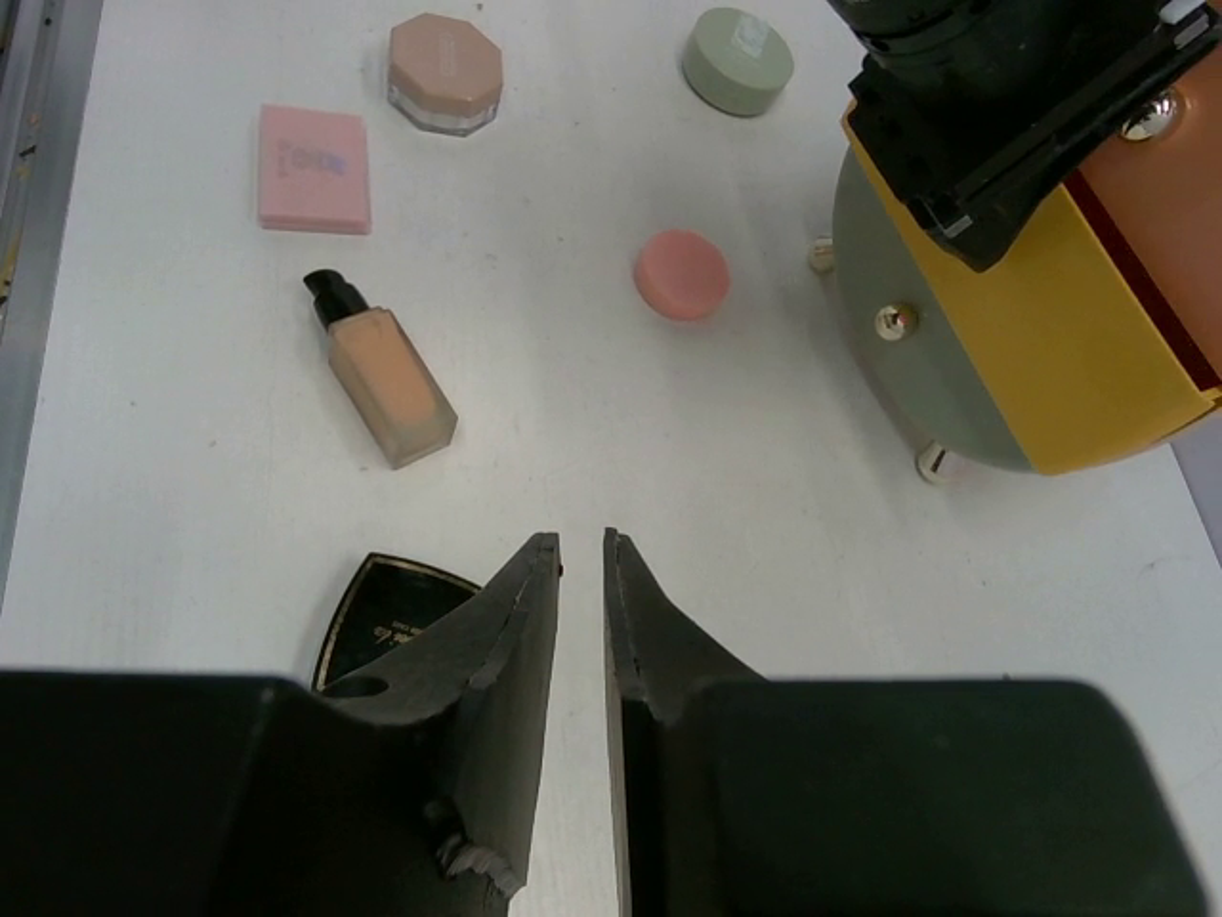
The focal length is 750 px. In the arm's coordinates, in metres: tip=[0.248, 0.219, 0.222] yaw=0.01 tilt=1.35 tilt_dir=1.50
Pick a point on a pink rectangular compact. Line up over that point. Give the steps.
Pink rectangular compact: pixel (312, 151)
Where the gripper would land: (435, 697)
Offset right in the picture: about -0.097 m
Offset up in the picture: about 0.273 m
Picture right, in the arm's axes = (cos(yaw), sin(yaw)) = (cos(0.01), sin(0.01)) = (1.000, 0.010)
Picture up, in the arm's axes = (-sin(yaw), cos(yaw)) = (-0.010, 1.000)
Move = offset right * picture right + offset up * picture up = -0.097 * (1.000, 0.010) + 0.273 * (-0.010, 1.000) = (-0.100, 0.272) m
New position = tip + move = (0.248, 0.219) + (-0.100, 0.272) = (0.148, 0.491) m
Distance to move = sqrt((-0.100)^2 + 0.272^2) = 0.290 m
Already lined up (within 0.02 m)? 0.290 >= 0.02, so no
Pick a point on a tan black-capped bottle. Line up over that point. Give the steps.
Tan black-capped bottle: pixel (401, 402)
Where the gripper would land: (435, 697)
Offset right in the picture: about -0.033 m
Offset up in the picture: about 0.122 m
Picture right, in the arm's axes = (cos(yaw), sin(yaw)) = (cos(0.01), sin(0.01)) = (1.000, 0.010)
Picture up, in the arm's axes = (-sin(yaw), cos(yaw)) = (-0.010, 1.000)
Move = offset right * picture right + offset up * picture up = -0.033 * (1.000, 0.010) + 0.122 * (-0.010, 1.000) = (-0.034, 0.122) m
New position = tip + move = (0.248, 0.219) + (-0.034, 0.122) = (0.214, 0.341) m
Distance to move = sqrt((-0.034)^2 + 0.122^2) = 0.127 m
Already lined up (within 0.02 m)? 0.127 >= 0.02, so no
